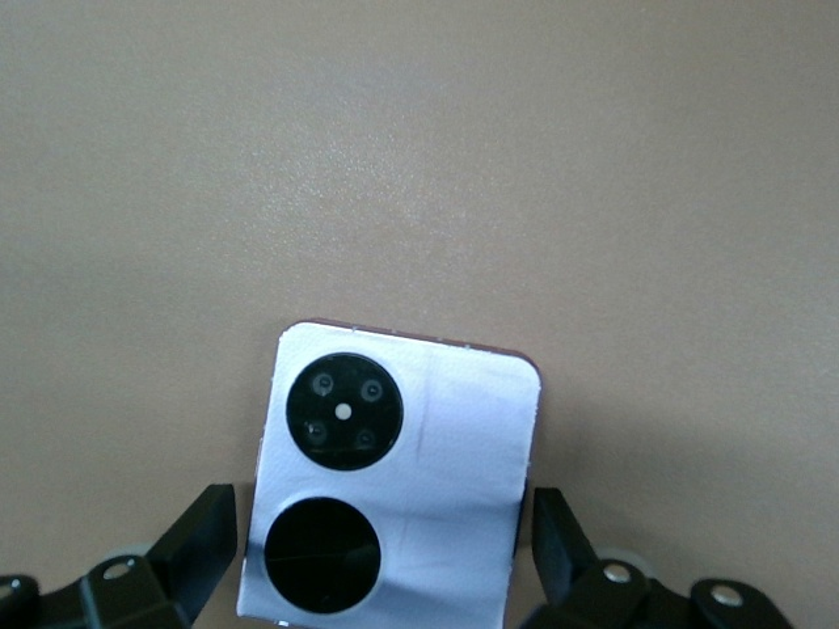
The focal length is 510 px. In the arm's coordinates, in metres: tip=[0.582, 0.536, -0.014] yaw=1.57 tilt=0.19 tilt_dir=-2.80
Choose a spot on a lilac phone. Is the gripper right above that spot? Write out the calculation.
Lilac phone: pixel (420, 433)
Going straight down, the gripper lands at: (389, 501)
Gap right in the picture ≈ 0.012 m
Gap up in the picture ≈ 0.026 m
Picture right, in the arm's axes = (cos(yaw), sin(yaw)) = (cos(1.57), sin(1.57)) = (0.001, 1.000)
Picture up, in the arm's axes = (-sin(yaw), cos(yaw)) = (-1.000, 0.001)
Move = gap right × picture right + gap up × picture up = 0.012 × (0.001, 1.000) + 0.026 × (-1.000, 0.001) = (-0.026, 0.012) m
New position = tip + move = (0.582, 0.536) + (-0.026, 0.012) = (0.556, 0.548) m
Distance to move = √((-0.026)² + 0.012²) = 0.029 m
Lined up (within 0.02 m)? 0.029 ≥ 0.02, so no
